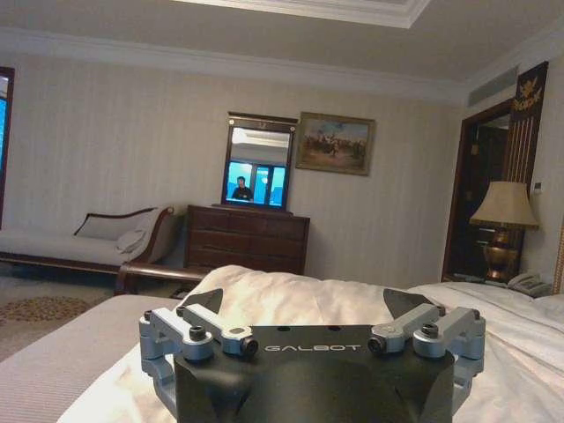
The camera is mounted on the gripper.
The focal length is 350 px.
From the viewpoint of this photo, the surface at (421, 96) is 3.77 meters away.
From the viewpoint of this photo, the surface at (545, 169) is 2.49 meters away.
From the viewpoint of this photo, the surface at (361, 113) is 3.76 meters away.
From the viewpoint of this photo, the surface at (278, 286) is 1.47 meters away.
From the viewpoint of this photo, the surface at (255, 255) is 3.29 meters away.
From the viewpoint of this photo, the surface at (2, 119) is 3.65 meters away.
